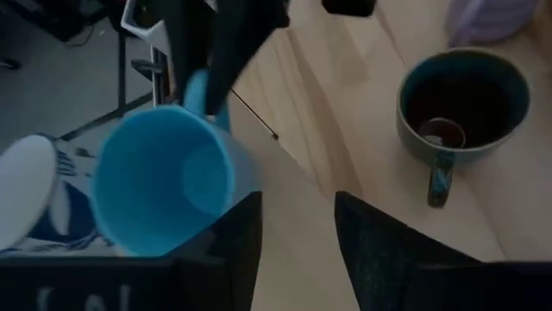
**Question:** Need depth of the purple ribbed mug at pixel (484,21) from the camera.
**Answer:** approximately 0.314 m

**Question:** From where this photo was taken, how far away is the green mug at pixel (462,104)?
**Answer:** approximately 0.298 m

**Question:** Length of the handle at pixel (442,169)?
**Answer:** approximately 0.048 m

**Question:** If I'm looking through this camera, how far away is the handle at pixel (442,169)?
**Answer:** approximately 0.236 m

